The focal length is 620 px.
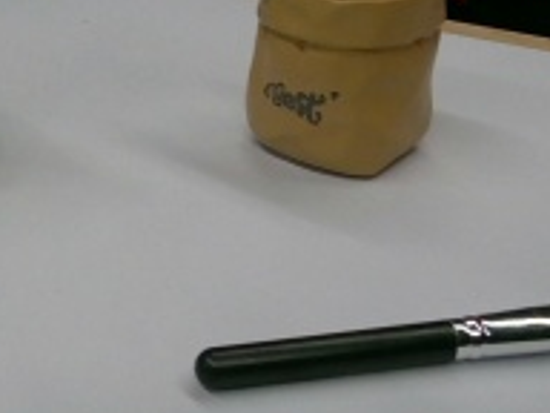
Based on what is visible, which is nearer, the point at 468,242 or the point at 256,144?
the point at 468,242

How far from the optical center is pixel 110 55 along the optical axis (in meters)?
0.427

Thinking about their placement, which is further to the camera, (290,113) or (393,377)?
(290,113)

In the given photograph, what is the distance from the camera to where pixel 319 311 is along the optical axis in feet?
0.675

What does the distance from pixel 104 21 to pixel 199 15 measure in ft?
0.247

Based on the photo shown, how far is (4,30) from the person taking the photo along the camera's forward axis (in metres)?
0.475

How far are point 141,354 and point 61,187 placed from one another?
0.382 ft

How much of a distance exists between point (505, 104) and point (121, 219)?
8.58 inches

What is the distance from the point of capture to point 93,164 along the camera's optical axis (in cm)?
29.4

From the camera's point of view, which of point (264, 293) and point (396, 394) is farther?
point (264, 293)

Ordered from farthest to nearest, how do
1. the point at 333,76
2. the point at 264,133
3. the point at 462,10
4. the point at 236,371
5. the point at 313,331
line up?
the point at 462,10 > the point at 264,133 > the point at 333,76 > the point at 313,331 > the point at 236,371

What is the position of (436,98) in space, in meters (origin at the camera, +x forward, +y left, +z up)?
(0.357, -0.088, 0.059)

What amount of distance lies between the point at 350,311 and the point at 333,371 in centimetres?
3.3

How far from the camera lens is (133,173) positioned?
28.7cm

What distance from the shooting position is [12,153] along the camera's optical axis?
30.4 centimetres

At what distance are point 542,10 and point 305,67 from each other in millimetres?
1666

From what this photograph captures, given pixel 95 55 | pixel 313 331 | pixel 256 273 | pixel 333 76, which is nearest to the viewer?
pixel 313 331

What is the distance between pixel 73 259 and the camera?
0.752 feet

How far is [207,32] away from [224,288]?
0.296 meters

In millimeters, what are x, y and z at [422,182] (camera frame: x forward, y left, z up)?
(278, -63, 10)

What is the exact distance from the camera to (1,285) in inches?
8.54

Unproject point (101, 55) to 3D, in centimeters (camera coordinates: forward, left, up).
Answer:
(42.7, 12.0, 10.3)

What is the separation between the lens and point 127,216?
25.5 cm
